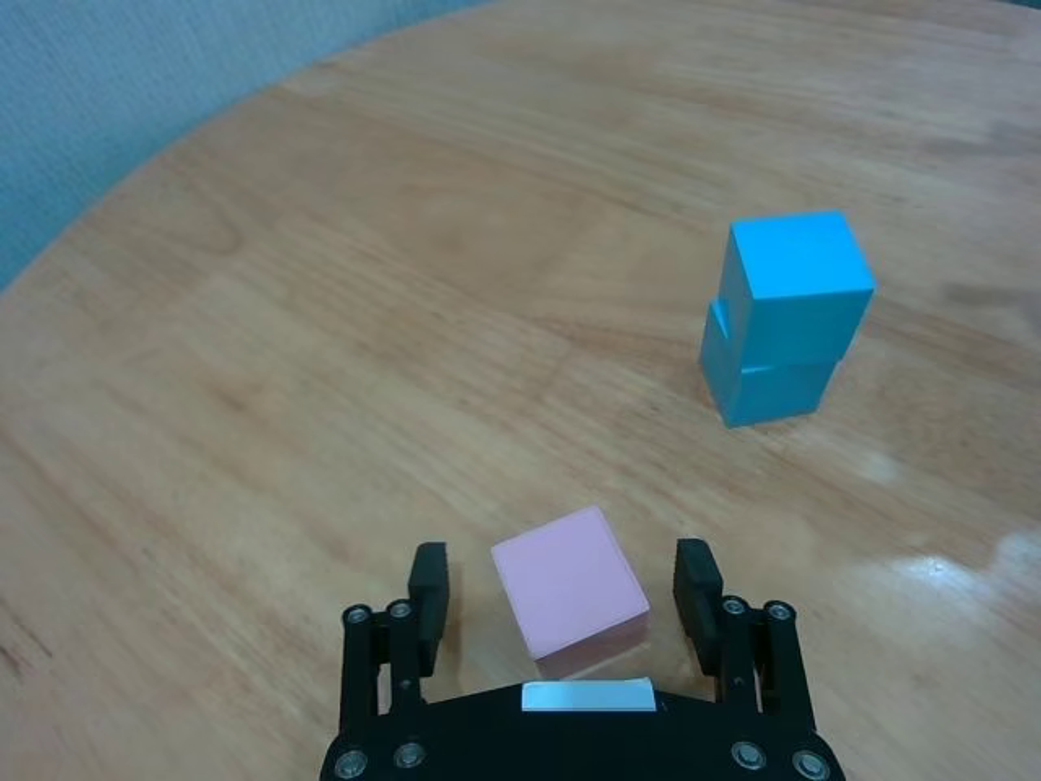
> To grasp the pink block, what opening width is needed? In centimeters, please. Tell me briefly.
The true width of the pink block is 3 centimetres.
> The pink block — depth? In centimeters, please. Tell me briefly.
Along the camera's viewing axis, the pink block is 15 centimetres out.
